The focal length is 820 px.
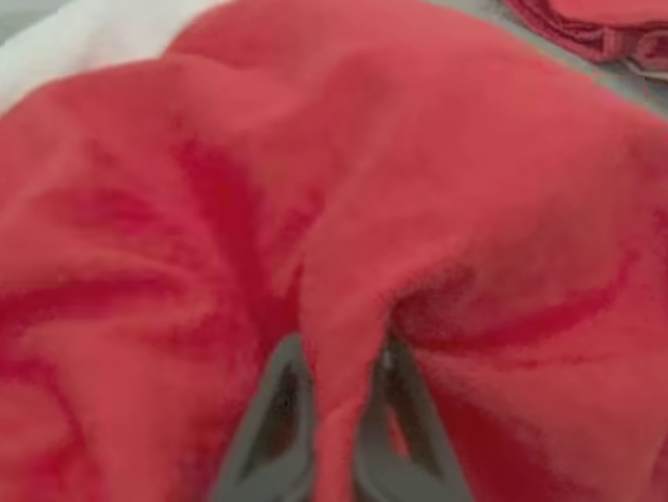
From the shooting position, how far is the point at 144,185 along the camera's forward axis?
0.129 metres

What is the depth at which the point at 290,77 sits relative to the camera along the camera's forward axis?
0.135 metres

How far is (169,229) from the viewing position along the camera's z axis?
0.126 metres

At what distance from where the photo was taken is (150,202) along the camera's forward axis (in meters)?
0.128

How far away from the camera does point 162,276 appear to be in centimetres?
12.2

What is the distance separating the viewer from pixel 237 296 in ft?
0.404

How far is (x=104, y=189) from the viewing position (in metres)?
0.127

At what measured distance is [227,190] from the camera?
0.127 m

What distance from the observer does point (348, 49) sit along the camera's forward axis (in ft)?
0.432
